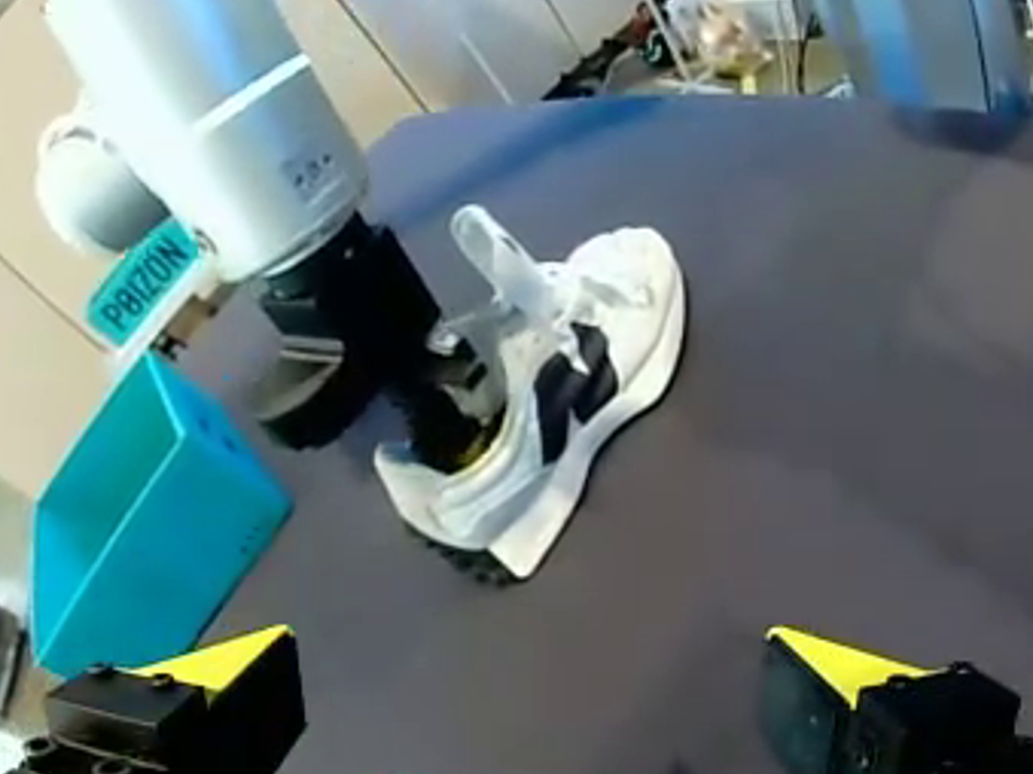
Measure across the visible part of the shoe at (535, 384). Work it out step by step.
Physical span: about 23.9 cm
Edges: (474, 571), (580, 247)
Span in the image = sqrt((580 - 474)^2 + (571 - 247)^2) = 341 px
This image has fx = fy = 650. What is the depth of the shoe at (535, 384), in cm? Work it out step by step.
Distance = focal length * physical span / span in the image = 650 * 23.9 / 341 = 45.6 cm
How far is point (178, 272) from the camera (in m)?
1.720
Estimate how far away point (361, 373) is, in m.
0.319
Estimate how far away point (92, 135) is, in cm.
30.4
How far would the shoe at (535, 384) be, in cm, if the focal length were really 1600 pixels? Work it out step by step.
Distance = focal length * physical span / span in the image = 1600 * 23.9 / 341 = 112.1 cm
